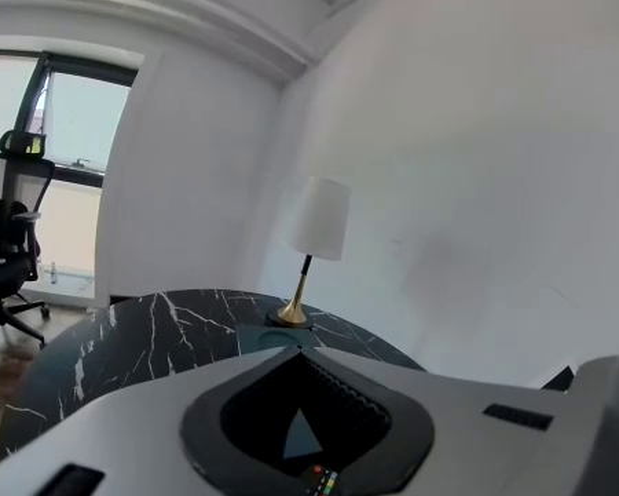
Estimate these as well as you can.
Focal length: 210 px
When the surface at (427,212) and the surface at (207,258) are compared by camera distance, the farther is the surface at (207,258).
In the comparison between the surface at (334,240) and the surface at (405,241), the closer to the camera is the surface at (334,240).
The surface at (123,317) has a depth from the camera of 327mm.
